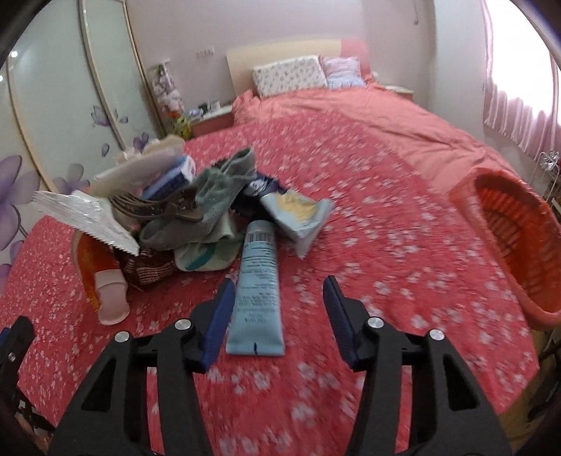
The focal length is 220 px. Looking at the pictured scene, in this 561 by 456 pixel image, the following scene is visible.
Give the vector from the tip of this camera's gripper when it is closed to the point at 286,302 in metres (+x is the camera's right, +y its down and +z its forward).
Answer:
(0.003, 0.010, 0.002)

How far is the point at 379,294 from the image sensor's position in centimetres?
12.4

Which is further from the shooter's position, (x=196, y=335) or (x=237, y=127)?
(x=237, y=127)

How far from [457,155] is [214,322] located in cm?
102.9

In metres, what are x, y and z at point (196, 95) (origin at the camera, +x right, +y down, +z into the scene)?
(-0.816, -1.292, 1.698)

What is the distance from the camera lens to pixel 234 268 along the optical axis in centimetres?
15.5

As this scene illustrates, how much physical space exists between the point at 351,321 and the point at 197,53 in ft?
7.467

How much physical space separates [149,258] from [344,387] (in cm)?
15.3

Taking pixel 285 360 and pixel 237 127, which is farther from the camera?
pixel 237 127

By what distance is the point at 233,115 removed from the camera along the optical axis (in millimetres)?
1438

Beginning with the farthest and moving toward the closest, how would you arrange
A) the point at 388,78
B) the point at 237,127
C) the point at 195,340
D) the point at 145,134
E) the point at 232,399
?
the point at 388,78 → the point at 145,134 → the point at 237,127 → the point at 232,399 → the point at 195,340

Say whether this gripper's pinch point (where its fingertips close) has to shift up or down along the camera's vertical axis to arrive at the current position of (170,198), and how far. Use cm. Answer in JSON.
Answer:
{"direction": "up", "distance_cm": 5.6}

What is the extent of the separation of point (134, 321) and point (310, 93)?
6.091 ft

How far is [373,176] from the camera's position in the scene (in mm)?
211

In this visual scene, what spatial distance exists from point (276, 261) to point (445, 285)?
0.403 feet

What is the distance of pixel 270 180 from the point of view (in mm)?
172

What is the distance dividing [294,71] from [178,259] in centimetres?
198.5

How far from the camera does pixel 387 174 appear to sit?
212 mm

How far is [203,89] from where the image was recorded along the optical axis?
1.674m

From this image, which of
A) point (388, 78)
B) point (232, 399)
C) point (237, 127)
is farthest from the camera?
point (388, 78)

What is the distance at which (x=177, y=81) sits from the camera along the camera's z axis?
1.545 metres

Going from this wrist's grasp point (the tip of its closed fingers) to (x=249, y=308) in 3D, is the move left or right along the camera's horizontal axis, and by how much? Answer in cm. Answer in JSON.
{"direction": "left", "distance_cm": 2.0}

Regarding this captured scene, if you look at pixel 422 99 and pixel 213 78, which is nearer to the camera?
pixel 213 78

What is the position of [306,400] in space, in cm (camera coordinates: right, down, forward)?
(1.4, 9.0, 8.6)

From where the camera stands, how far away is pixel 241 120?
127.1 cm

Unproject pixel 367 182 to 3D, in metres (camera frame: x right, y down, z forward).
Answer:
(0.088, -0.047, 0.205)

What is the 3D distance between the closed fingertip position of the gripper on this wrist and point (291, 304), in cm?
1.2
